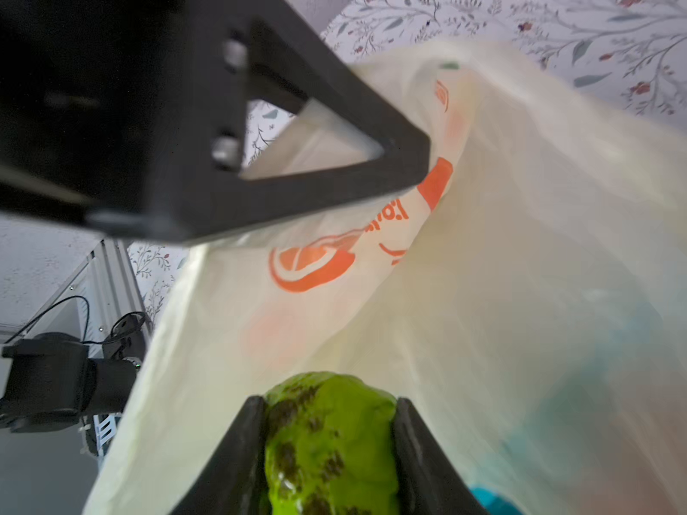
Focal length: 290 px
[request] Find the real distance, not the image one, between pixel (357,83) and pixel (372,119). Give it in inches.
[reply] 0.4 in
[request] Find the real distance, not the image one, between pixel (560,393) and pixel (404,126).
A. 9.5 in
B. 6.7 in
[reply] A.
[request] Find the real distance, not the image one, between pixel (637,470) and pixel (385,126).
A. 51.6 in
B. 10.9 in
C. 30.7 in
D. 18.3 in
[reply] B.
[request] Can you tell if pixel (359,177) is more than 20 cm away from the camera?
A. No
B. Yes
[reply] A.
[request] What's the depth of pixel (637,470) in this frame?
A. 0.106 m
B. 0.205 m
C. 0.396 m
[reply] B.
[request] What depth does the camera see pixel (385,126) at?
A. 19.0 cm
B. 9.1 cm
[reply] B.
